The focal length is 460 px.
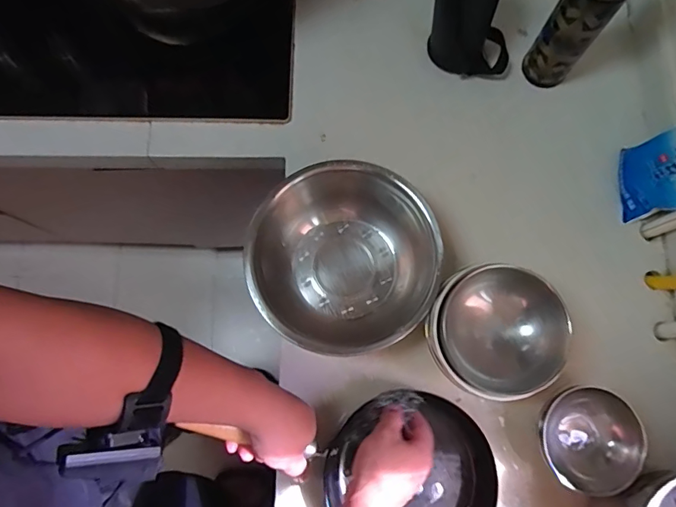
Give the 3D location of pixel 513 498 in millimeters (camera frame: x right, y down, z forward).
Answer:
(221, 308, 575)

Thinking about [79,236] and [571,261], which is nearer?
[571,261]

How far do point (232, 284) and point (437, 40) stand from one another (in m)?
1.033

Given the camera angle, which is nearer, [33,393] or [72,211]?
[33,393]

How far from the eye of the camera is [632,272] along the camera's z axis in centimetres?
64.0

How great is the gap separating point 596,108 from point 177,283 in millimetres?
1216

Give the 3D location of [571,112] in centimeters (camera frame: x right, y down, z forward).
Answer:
(34.1, -20.5, 66.8)

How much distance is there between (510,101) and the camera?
0.694 m

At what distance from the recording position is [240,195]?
0.912 m

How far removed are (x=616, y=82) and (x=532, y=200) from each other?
20.1 cm

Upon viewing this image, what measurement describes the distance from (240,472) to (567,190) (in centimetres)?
105.2

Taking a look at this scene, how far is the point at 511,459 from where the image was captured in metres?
0.590

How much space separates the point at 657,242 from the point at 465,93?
350 mm

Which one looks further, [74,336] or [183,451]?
[183,451]

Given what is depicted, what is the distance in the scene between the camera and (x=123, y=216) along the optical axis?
44.53 inches

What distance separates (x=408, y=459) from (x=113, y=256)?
1176 mm

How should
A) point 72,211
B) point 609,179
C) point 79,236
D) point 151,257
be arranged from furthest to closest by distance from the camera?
1. point 151,257
2. point 79,236
3. point 72,211
4. point 609,179

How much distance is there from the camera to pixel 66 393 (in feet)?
1.000

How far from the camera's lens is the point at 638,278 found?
63.6cm

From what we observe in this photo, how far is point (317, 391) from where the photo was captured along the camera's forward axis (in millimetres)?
617

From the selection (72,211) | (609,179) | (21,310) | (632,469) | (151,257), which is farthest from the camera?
(151,257)

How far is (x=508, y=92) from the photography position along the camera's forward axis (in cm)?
69.5

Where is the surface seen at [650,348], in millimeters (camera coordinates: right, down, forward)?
(421, 128, 614)
